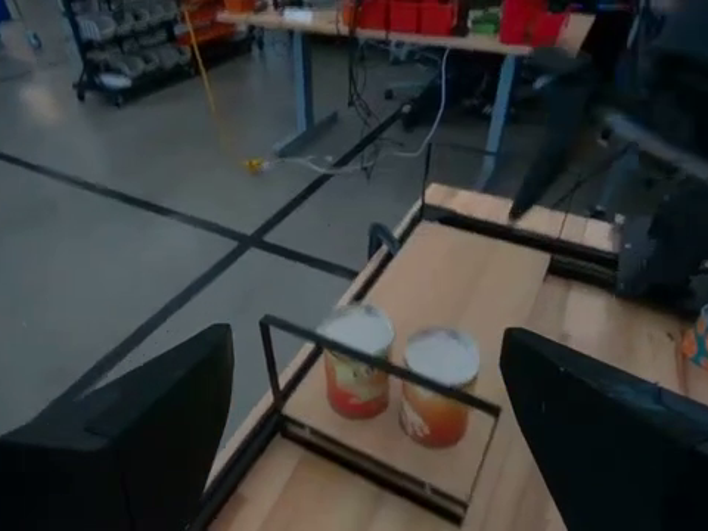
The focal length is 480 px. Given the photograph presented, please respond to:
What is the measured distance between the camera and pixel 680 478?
6.2 centimetres

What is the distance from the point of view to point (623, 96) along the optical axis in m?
0.27

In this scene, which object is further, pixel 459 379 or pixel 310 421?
pixel 310 421

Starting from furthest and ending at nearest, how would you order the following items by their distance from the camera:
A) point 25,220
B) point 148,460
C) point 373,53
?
point 373,53
point 25,220
point 148,460

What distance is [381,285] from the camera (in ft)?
2.13

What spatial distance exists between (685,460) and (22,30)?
5749mm

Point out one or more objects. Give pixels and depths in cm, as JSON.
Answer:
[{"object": "shelf", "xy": [393, 441], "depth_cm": 46.0}]

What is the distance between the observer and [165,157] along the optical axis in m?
2.95

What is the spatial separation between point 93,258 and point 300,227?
96.3cm

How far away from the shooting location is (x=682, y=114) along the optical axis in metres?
0.26

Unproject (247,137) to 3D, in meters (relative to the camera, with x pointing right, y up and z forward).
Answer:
(-0.716, 0.852, 3.172)

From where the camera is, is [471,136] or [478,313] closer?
[478,313]

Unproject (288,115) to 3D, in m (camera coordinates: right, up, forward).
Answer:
(-0.479, 1.087, 3.461)

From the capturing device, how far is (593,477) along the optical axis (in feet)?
0.26

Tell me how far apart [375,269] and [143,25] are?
159.17 inches

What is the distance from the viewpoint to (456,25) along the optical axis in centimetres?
220.0

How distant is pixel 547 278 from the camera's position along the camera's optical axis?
732 millimetres

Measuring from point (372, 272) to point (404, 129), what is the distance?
107.81 inches
